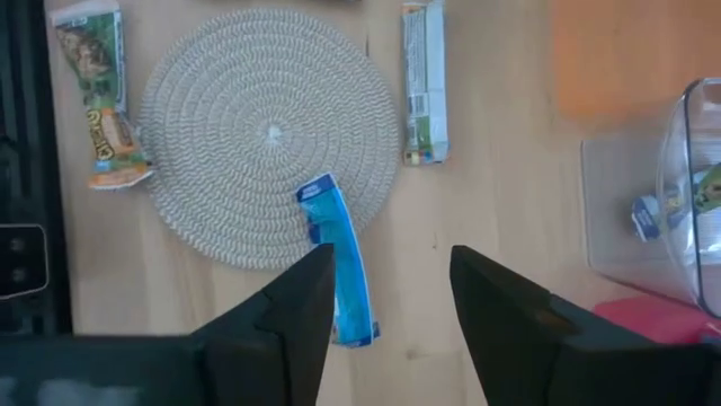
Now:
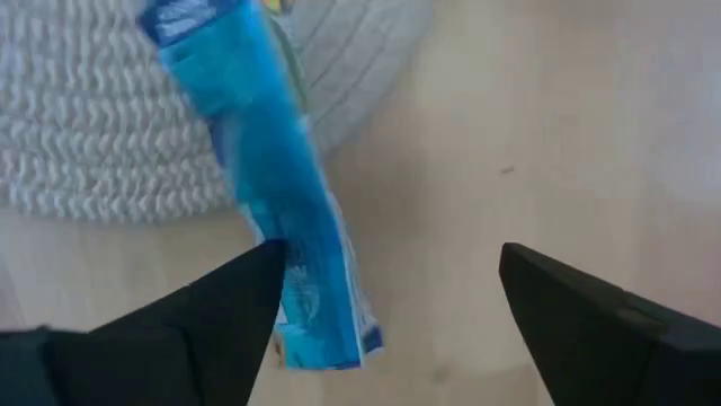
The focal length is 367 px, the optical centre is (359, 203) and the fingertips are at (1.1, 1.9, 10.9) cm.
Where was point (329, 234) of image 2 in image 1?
[359, 269]
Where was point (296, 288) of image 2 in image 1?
[342, 294]
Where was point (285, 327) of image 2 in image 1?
[338, 317]
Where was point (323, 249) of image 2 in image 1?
[354, 276]
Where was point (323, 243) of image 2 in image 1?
[356, 274]
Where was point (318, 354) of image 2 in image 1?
[353, 331]
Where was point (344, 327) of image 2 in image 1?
[365, 317]
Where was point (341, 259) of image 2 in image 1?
[364, 283]
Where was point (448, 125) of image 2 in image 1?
[405, 226]
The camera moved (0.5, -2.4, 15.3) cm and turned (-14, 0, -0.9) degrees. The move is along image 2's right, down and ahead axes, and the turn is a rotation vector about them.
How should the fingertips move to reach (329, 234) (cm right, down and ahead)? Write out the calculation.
Same point in image 1: (359, 269)
Lens distortion: small
Without the rotation = (359, 269) rotated by (14, 0, 0.9) degrees = (359, 179)
Shift in y = 179 − 234 = -55 px
Pixels from centre = 179 − 203 = -24 px
Depth = (focal length × move down − pixels from centre × move ahead) ÷ shift = (367 × (-2.4) − (-24) × 15.3) ÷ (-55) = (-880.8 − (-367.2)) ÷ (-55) = -513.6 ÷ (-55) = 9.3 cm
Right of the camera = (x − centre x) × depth ÷ focal length = (329 − 359) × 9.3 ÷ 367 = -0.8 cm
Down from the camera = (y − centre y) × depth ÷ focal length = (234 − 203) × 9.3 ÷ 367 = 0.8 cm
Offset = (right, down, depth) − fingertips = (-0.8, 0.8, 9.3) − (1.1, 1.9, 10.9) = (-1.9, -1.1, -1.6) cm
Between the fingers? maybe
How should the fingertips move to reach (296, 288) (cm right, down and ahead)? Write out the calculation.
Same point in image 1: (342, 294)
Lens distortion: small
Without the rotation = (342, 294) rotated by (14, 0, 0.9) degrees = (342, 202)
Shift in y = 202 − 288 = -86 px
Pixels from centre = 202 − 203 = -1 px
Depth = (focal length × move down − pixels from centre × move ahead) ÷ shift = (367 × (-2.4) − (-1) × 15.3) ÷ (-86) = (-880.8 − (-15.3)) ÷ (-86) = -865.5 ÷ (-86) = 10.1 cm
Right of the camera = (x − centre x) × depth ÷ focal length = (296 − 359) × 10.1 ÷ 367 = -1.7 cm
Down from the camera = (y − centre y) × depth ÷ focal length = (288 − 203) × 10.1 ÷ 367 = 2.3 cm
Offset = (right, down, depth) − fingertips = (-1.7, 2.3, 10.1) − (1.1, 1.9, 10.9) = (-2.8, 0.4, -0.8) cm
Between the fingers? maybe
